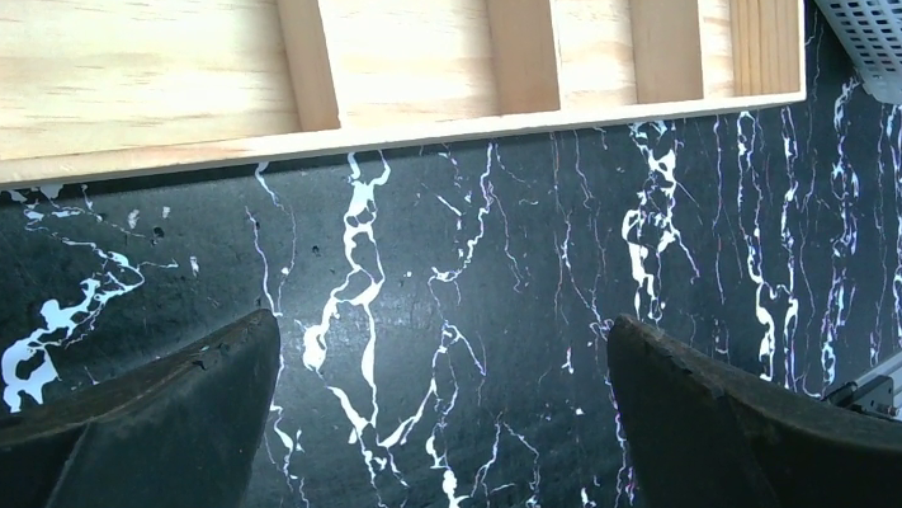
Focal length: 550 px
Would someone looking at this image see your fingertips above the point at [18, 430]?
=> yes
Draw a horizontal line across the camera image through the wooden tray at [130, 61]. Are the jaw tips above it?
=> no
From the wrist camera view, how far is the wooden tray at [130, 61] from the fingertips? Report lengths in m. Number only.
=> 0.157
